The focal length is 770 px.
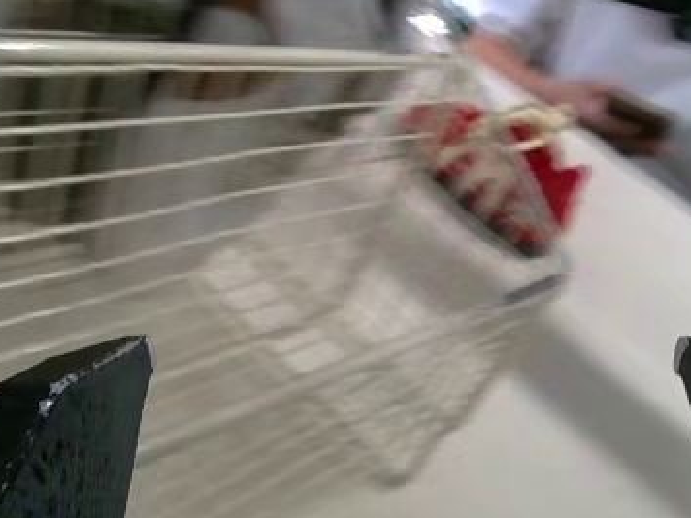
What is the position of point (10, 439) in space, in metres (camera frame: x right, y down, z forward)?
(-0.029, 0.016, 0.066)

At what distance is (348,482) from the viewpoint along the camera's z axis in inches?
11.30

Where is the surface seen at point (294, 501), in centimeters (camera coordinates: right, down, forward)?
(-1.8, 8.6, 26.9)

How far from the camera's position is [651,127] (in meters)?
0.944

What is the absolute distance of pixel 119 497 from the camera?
8.6 centimetres

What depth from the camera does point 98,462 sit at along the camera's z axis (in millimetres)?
79

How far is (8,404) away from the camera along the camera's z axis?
7.1 cm

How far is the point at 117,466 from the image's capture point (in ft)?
0.281

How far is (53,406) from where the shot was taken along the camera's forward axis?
69 mm

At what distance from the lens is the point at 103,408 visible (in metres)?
0.081

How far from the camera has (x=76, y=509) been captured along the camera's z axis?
0.074 metres

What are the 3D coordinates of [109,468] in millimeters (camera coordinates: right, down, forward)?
(-26, 23, 83)

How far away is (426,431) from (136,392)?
0.249 meters
